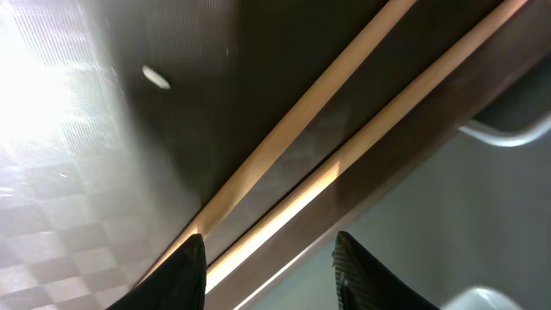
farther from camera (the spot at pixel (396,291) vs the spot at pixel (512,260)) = the spot at pixel (512,260)
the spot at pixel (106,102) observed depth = 2.8 in
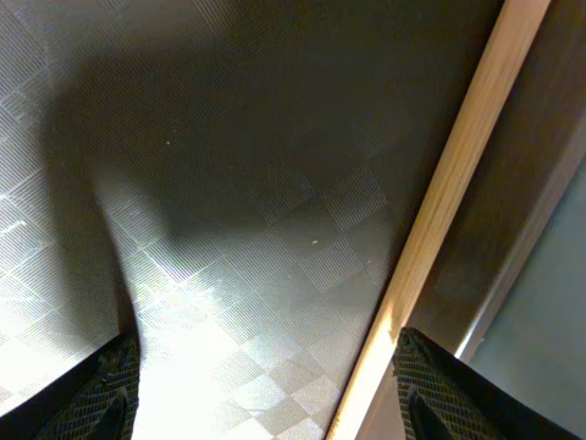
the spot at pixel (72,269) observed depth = 3.2 in
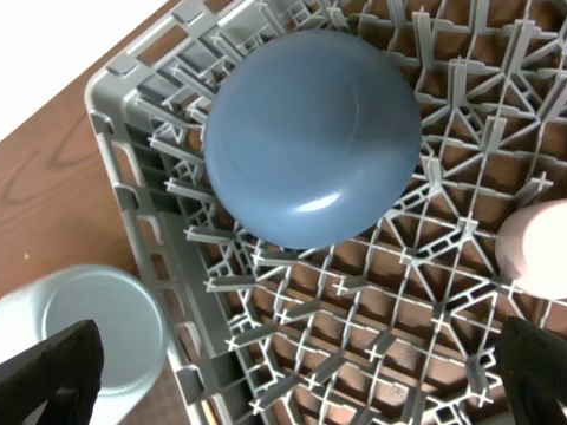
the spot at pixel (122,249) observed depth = 20.0 in
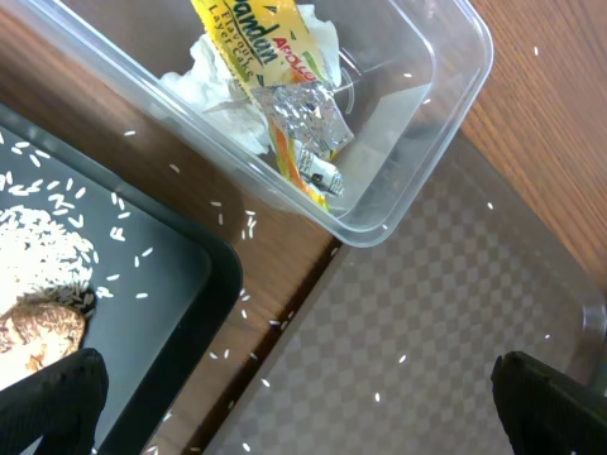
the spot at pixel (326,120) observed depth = 9.5 in
